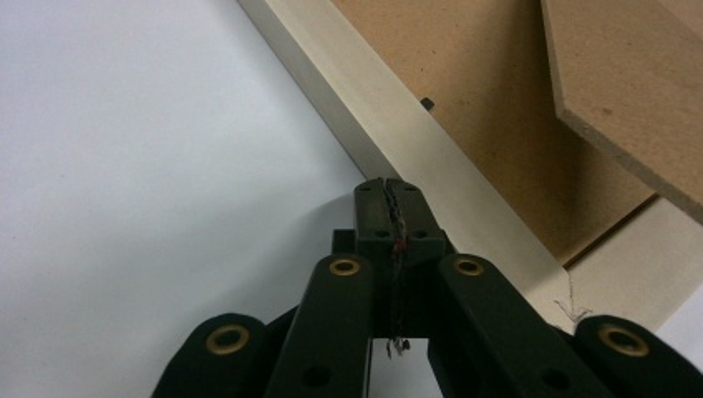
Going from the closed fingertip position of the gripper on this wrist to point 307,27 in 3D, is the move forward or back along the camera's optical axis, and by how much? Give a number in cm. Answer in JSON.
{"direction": "forward", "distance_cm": 2.7}

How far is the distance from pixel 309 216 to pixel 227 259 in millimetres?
32

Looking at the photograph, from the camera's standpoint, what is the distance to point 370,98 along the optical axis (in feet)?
0.409

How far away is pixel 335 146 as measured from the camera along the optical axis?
5.50 inches

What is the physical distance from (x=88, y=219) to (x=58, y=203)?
1.2 cm

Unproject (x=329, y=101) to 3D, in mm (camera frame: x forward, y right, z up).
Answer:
(128, -7, 34)

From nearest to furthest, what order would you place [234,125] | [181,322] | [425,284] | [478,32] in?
[425,284], [181,322], [234,125], [478,32]

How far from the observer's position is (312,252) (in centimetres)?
12.6

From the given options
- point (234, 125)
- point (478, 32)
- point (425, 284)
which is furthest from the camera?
point (478, 32)

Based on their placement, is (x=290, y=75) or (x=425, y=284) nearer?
(x=425, y=284)

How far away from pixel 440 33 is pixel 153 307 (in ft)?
0.581

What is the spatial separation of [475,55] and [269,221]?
0.138 meters

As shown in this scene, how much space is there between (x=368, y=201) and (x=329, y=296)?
3.6 centimetres

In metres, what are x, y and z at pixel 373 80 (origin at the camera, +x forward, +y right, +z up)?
(0.131, 0.009, 0.043)

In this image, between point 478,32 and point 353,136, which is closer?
point 353,136

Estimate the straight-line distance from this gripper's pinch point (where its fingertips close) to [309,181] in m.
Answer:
0.037

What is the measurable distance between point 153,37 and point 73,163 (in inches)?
2.54

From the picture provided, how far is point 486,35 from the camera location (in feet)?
0.641

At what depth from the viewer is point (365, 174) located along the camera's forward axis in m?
0.134

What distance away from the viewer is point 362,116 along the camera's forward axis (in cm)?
11.8

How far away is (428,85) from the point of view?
0.169m

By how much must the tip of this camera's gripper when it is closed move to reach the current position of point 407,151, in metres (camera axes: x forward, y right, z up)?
(0.007, 0.008, 0.022)

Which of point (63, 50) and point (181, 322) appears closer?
point (181, 322)

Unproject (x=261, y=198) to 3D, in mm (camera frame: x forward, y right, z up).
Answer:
(130, -32, 0)

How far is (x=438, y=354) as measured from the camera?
75mm

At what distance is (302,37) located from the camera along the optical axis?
13.1 cm

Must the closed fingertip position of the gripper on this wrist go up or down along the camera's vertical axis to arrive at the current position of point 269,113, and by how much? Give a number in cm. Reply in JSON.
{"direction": "up", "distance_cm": 4.1}
